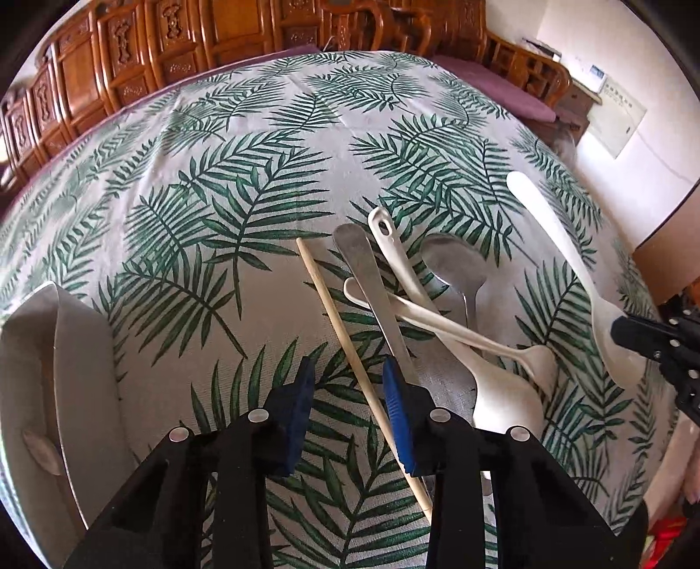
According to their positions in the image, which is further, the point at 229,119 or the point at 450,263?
the point at 229,119

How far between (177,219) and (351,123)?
0.611ft

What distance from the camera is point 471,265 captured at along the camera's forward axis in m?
0.158

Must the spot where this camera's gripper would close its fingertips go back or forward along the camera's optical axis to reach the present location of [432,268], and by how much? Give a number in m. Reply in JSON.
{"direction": "forward", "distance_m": 0.027}

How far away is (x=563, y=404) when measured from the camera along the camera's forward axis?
0.409 ft

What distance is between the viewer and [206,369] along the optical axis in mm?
126

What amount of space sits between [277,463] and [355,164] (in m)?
0.206

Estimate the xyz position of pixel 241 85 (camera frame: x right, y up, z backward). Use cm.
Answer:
(-16.3, 32.0, -28.6)

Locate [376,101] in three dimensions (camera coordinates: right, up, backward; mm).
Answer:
(31, 232, -256)

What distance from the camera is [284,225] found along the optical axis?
6.59 inches

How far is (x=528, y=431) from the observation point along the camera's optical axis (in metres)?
0.061

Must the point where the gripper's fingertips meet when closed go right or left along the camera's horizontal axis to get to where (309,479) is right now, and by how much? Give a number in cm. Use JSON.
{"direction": "left", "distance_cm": 1.9}

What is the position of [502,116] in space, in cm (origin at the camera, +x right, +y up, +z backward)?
(22.9, 27.3, -28.8)

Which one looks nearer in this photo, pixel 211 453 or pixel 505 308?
pixel 211 453

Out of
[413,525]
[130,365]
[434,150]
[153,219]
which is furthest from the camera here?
[434,150]

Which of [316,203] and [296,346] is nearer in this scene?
[296,346]

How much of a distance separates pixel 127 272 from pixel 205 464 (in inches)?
6.29

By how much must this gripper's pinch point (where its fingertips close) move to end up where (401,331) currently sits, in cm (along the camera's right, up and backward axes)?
(2.8, 1.7, -1.1)

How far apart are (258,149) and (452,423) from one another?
0.803ft

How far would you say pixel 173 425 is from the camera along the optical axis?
0.111m

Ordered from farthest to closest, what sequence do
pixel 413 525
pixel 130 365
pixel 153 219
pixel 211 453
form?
pixel 153 219
pixel 130 365
pixel 413 525
pixel 211 453

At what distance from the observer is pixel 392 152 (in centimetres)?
20.7

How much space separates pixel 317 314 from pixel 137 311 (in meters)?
0.122

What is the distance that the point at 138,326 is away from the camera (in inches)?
5.17

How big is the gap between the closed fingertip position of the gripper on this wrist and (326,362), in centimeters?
1.2

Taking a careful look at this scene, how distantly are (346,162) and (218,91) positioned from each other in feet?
0.954

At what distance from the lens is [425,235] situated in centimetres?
17.0
